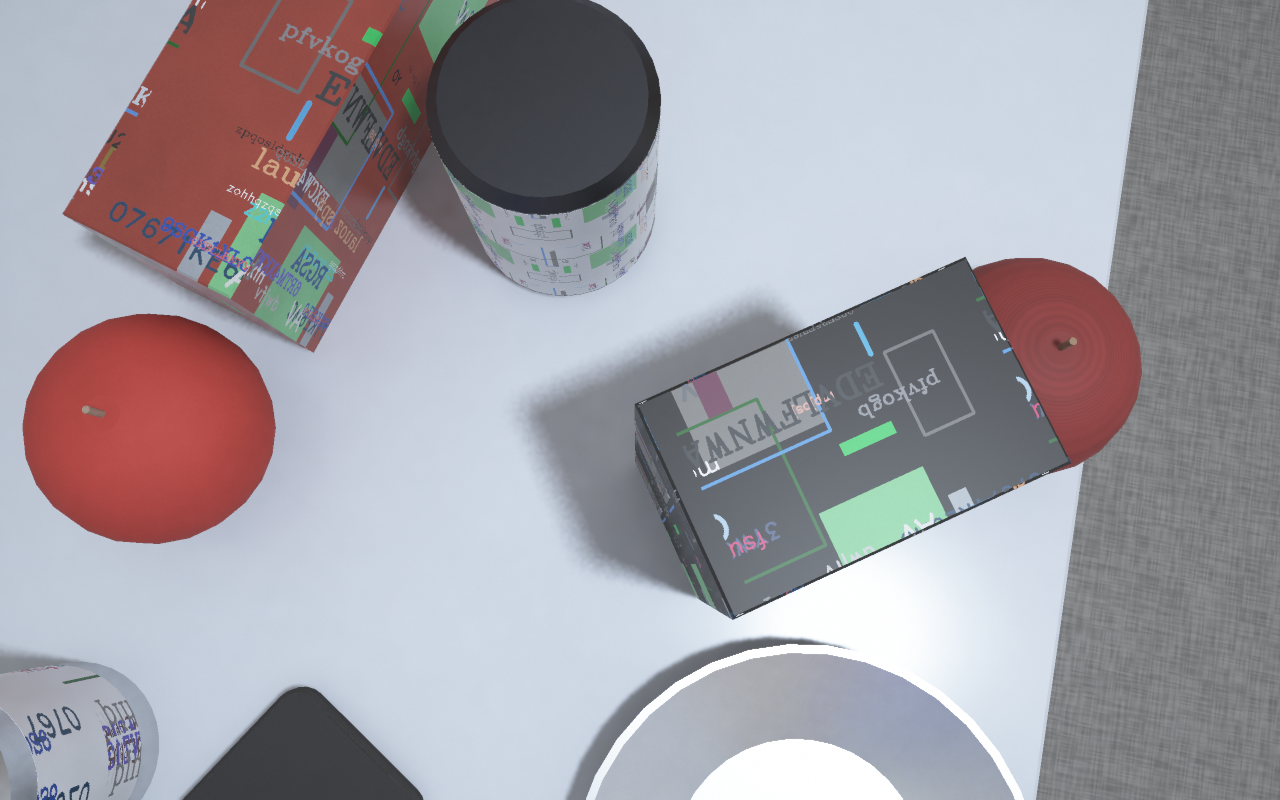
- Compute the depth of the box at pixel (842, 440) in camera coordinates.
- approximately 26.7 cm
- Compute the depth of the can at pixel (550, 139) in camera coordinates.
- approximately 32.7 cm
- Compute the depth of pixel (963, 434) in camera coordinates.
- approximately 26.8 cm
- Compute the depth of pixel (1136, 121) in camera coordinates.
- approximately 114.5 cm
- Compute the depth of pixel (234, 587) in camera coordinates.
- approximately 41.5 cm
- Compute the depth of pixel (508, 74) in camera coordinates.
- approximately 33.0 cm
- Find the distance between pixel (222, 396) and the camera.
- approximately 36.4 cm
